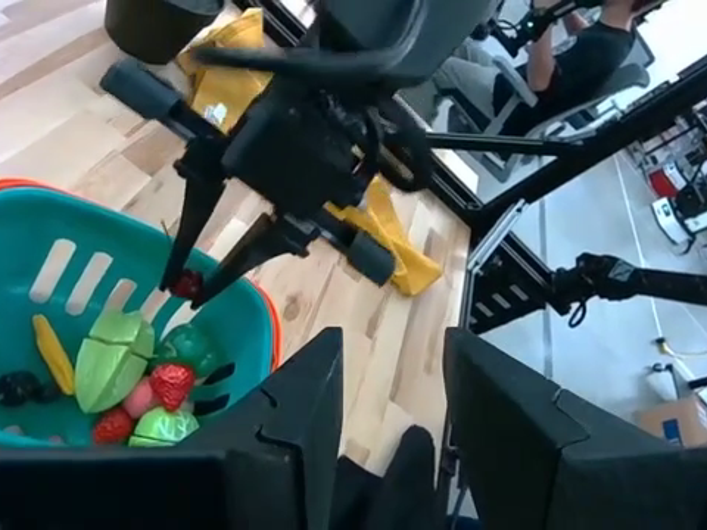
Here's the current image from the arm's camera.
**Question:** 60 mm of clearance, enough for the red strawberry located at column 173, row 377? (yes/no)
**Answer:** yes

**Question:** How far away does the red strawberry located at column 173, row 377 sit from the point where this was shot?
**Answer:** 354 mm

**Question:** So how far away from us is the basket in this picture?
**Answer:** 348 mm

